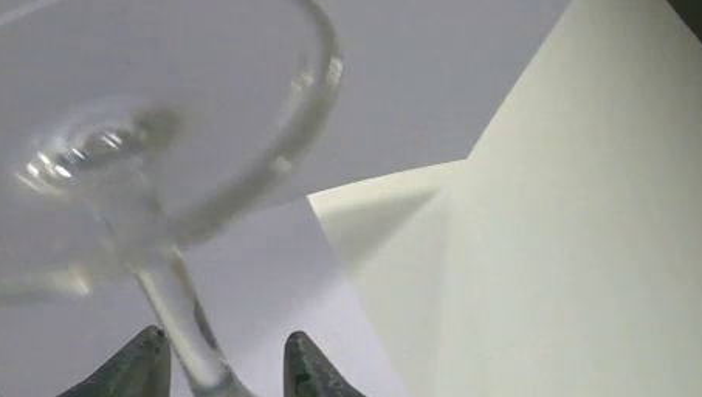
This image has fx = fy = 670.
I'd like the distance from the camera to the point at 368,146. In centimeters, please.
Approximately 110.1 centimeters.
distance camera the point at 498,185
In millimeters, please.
1354 millimeters, roughly.
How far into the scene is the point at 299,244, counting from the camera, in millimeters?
Somewhere near 1069 millimeters.
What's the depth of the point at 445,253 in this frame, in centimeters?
123.0 centimeters, roughly.
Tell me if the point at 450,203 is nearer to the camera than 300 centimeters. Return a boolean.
True
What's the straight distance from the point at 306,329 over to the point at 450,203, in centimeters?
It's about 43.4 centimeters.
